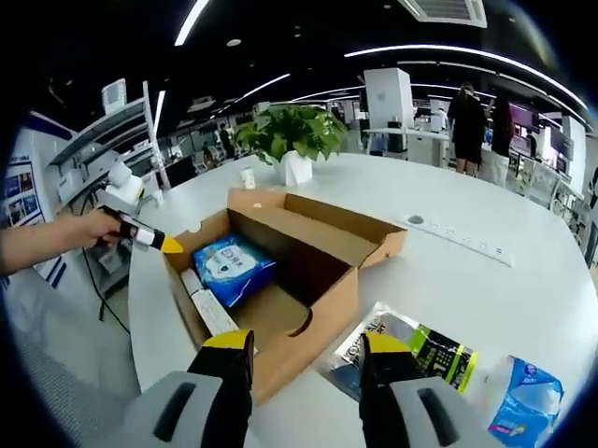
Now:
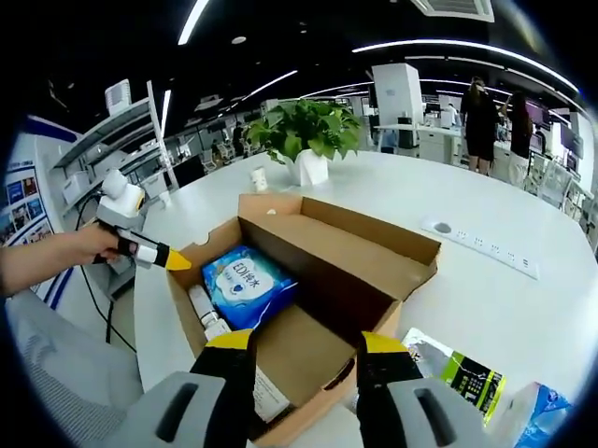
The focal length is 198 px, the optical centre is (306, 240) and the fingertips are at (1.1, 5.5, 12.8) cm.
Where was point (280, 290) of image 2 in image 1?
[260, 268]
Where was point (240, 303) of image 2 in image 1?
[225, 281]
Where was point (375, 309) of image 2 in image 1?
[337, 276]
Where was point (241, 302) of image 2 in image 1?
[226, 280]
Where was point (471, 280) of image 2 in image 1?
[438, 263]
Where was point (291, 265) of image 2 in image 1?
[272, 249]
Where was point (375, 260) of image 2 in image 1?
[347, 245]
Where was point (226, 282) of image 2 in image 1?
[215, 264]
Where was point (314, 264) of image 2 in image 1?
[292, 246]
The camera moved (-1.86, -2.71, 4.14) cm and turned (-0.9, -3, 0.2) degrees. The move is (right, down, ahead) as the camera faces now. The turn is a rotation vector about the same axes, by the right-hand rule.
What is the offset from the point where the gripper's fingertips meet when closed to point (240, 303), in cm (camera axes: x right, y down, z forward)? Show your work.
Match in image 1: (225, 281)
Lens distortion: too large to triangulate
Depth ≈ 23.4 cm
Right of the camera ≈ -8.5 cm
Down from the camera ≈ 8.1 cm
From the fingertips = (right, down, depth) - fingertips = (-8.5, 8.1, 23.4) - (1.1, 5.5, 12.8) = (-9.6, 2.6, 10.6) cm
Between the fingers? no
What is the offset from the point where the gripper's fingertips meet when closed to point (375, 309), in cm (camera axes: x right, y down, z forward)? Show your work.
Match in image 1: (337, 276)
Lens distortion: too large to triangulate
Depth ≈ 16.9 cm
Right of the camera ≈ 6.4 cm
Down from the camera ≈ 6.5 cm
From the fingertips = (right, down, depth) - fingertips = (6.4, 6.5, 16.9) - (1.1, 5.5, 12.8) = (5.3, 1.0, 4.1) cm
Between the fingers? no
